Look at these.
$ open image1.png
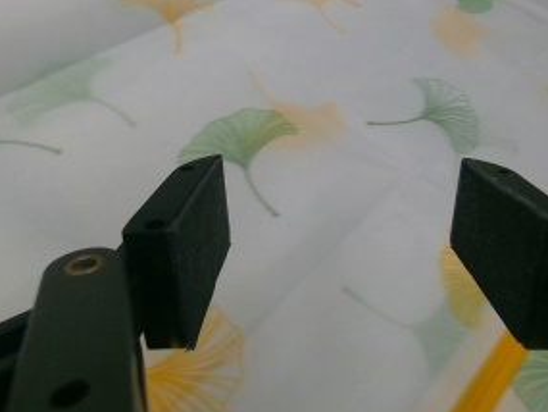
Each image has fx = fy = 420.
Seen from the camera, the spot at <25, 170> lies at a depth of 18.7 cm.
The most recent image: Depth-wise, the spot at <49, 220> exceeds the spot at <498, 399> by 3.9 cm.
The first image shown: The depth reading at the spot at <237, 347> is 14.6 cm.
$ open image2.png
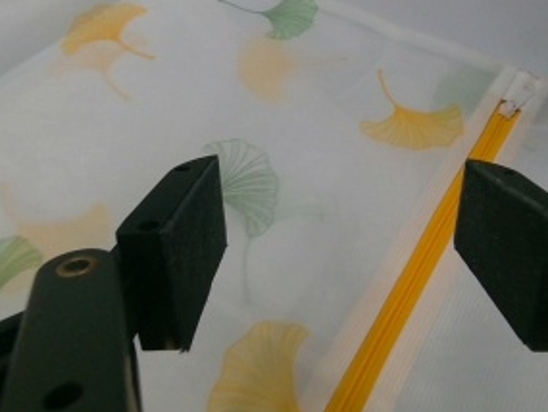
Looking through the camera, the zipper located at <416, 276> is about 16.1 cm away.
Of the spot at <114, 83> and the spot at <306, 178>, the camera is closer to the spot at <306, 178>.
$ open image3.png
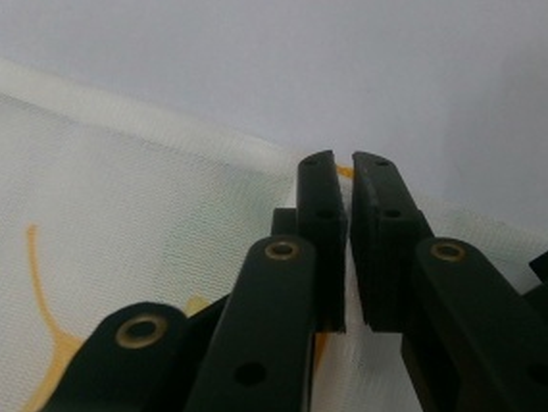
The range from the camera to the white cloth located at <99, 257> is 10.6 cm.
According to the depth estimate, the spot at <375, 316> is 6.7 cm from the camera.
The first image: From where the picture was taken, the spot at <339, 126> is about 20.5 cm away.
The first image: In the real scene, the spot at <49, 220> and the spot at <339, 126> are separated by 13.3 cm, point to point.
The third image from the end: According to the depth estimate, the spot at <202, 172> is 9.6 cm from the camera.
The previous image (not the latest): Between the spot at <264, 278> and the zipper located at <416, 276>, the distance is 6.0 cm.
